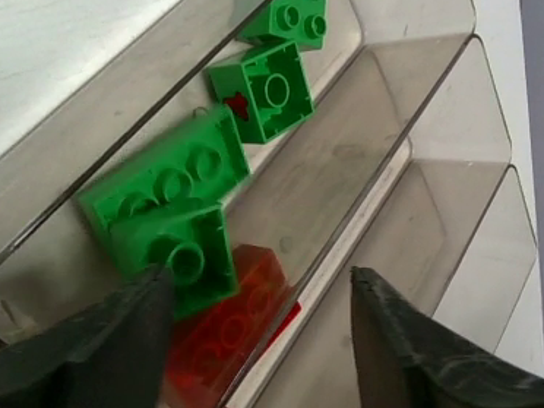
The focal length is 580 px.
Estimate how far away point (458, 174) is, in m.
0.31
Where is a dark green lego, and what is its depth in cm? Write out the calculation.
Position in the image: (259, 84)
Endpoints: (248, 52), (280, 134)
Apparent size = √((280 − 248)² + (134 − 52)²) = 88 px
Physical size ≈ 3.4 cm
Distance from the camera = focal length × physical size ÷ apparent size = 580 × 3.4 ÷ 88 = 22.4 cm
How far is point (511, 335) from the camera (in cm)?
49.1
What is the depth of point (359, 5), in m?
0.29
